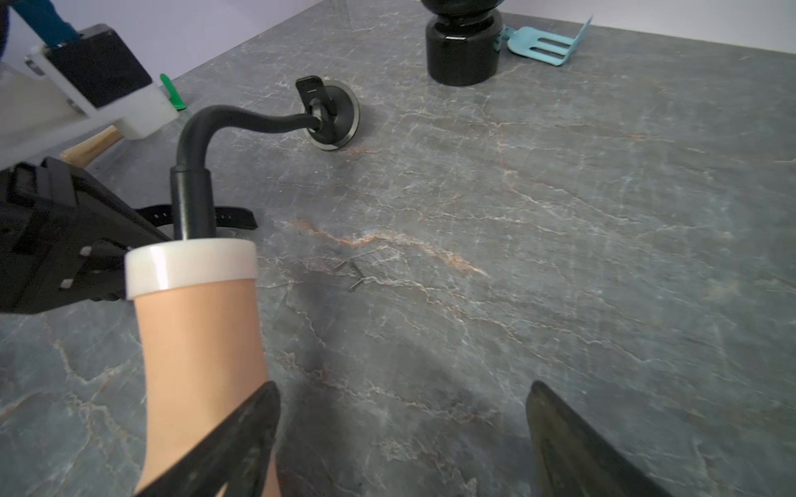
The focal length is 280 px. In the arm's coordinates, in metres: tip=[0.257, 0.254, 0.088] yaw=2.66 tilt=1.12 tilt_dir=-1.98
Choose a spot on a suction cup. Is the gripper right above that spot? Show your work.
Suction cup: pixel (336, 133)
Spot straight below the gripper: (421, 428)
Error right in the picture: about -0.081 m
Error up in the picture: about 0.251 m
Picture right, in the arm's axes = (cos(yaw), sin(yaw)) = (cos(2.66), sin(2.66)) = (-0.886, 0.463)
Picture up, in the arm's axes = (-sin(yaw), cos(yaw)) = (-0.463, -0.886)
Move = error right * picture right + error up * picture up = -0.081 * (-0.886, 0.463) + 0.251 * (-0.463, -0.886) = (-0.044, -0.260) m
Goal = tip + move = (0.257, 0.254) + (-0.044, -0.260) = (0.213, -0.006) m
Distance to move = sqrt((-0.044)^2 + (-0.260)^2) = 0.264 m
Lined up (within 0.02 m)? 0.264 >= 0.02, so no
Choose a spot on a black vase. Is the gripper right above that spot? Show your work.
Black vase: pixel (465, 26)
Spot straight below the gripper: (421, 428)
Error right in the picture: about 0.068 m
Error up in the picture: about 0.356 m
Picture right, in the arm's axes = (cos(yaw), sin(yaw)) = (cos(2.66), sin(2.66)) = (-0.886, 0.463)
Picture up, in the arm's axes = (-sin(yaw), cos(yaw)) = (-0.463, -0.886)
Move = error right * picture right + error up * picture up = 0.068 * (-0.886, 0.463) + 0.356 * (-0.463, -0.886) = (-0.225, -0.284) m
Goal = tip + move = (0.257, 0.254) + (-0.225, -0.284) = (0.032, -0.030) m
Distance to move = sqrt((-0.225)^2 + (-0.284)^2) = 0.362 m
Lined up (within 0.02 m)? 0.362 >= 0.02, so no
